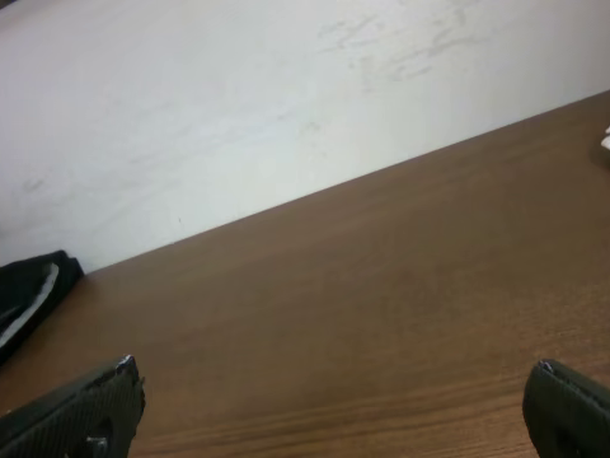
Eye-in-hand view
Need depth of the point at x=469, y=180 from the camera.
19.2in.
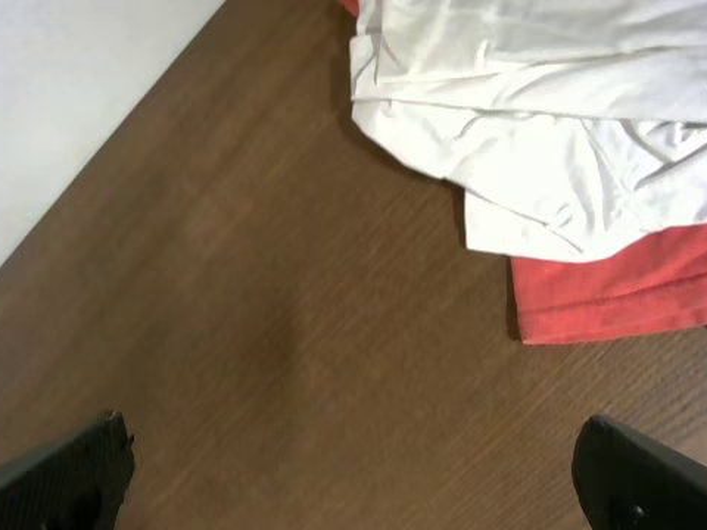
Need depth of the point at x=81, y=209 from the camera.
14.9in.
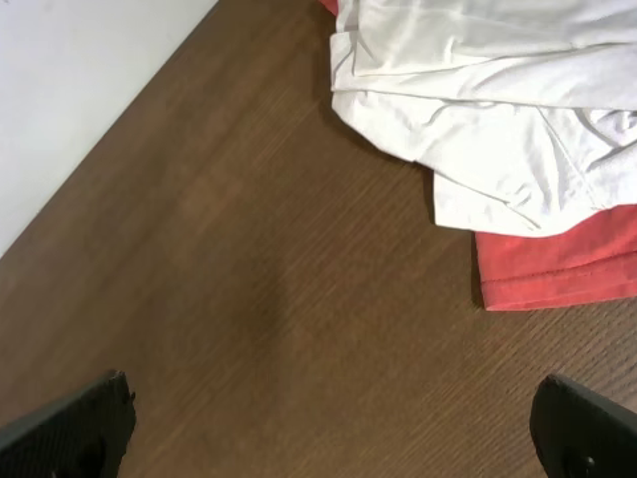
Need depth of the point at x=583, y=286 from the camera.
9.1in.
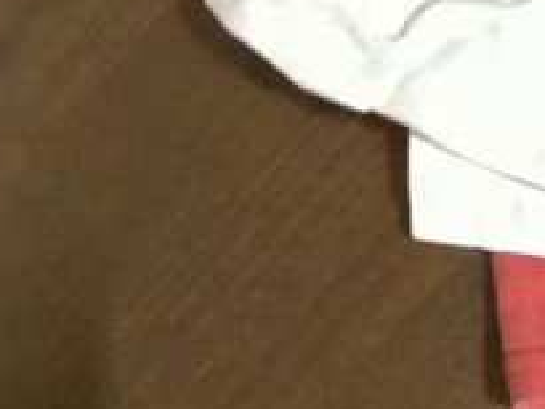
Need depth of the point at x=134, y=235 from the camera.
11.9in.
